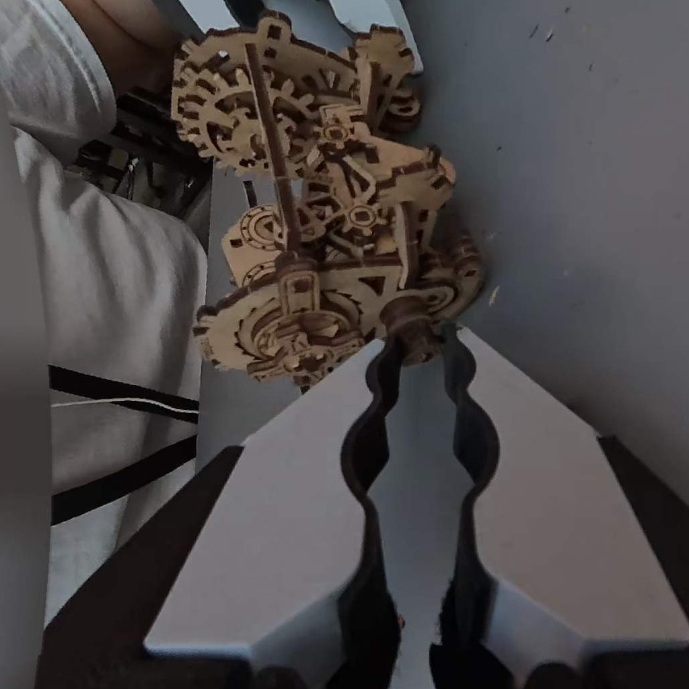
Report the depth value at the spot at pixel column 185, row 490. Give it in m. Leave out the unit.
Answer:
0.090
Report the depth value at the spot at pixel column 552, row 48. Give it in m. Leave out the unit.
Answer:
0.152
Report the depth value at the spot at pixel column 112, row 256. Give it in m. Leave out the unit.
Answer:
0.361
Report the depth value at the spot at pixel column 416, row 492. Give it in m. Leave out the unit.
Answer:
0.163
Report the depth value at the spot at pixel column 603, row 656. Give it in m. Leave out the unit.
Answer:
0.056
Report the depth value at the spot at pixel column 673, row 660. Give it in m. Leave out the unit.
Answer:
0.055
